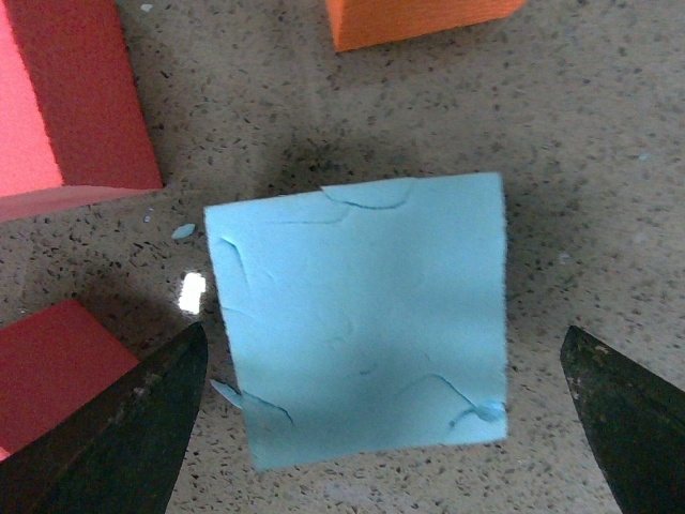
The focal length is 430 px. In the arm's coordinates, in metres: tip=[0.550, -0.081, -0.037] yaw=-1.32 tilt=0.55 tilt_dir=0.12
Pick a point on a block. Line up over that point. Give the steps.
Block: pixel (75, 141)
Spot straight below the gripper: (385, 340)
Gap right in the picture ≈ -0.070 m
Gap up in the picture ≈ 0.042 m
Picture right, in the arm's axes = (cos(yaw), sin(yaw)) = (cos(-1.32), sin(-1.32)) = (0.248, -0.969)
Picture up, in the arm's axes = (-sin(yaw), cos(yaw)) = (0.969, 0.248)
Move = gap right * picture right + gap up * picture up = -0.070 * (0.248, -0.969) + 0.042 * (0.969, 0.248) = (0.023, 0.078) m
Target = tip + move = (0.550, -0.081) + (0.023, 0.078) = (0.573, -0.003) m
Distance to move = sqrt(0.023^2 + 0.078^2) = 0.081 m
Lined up to begin with (within 0.02 m)? 0.081 >= 0.02, so no
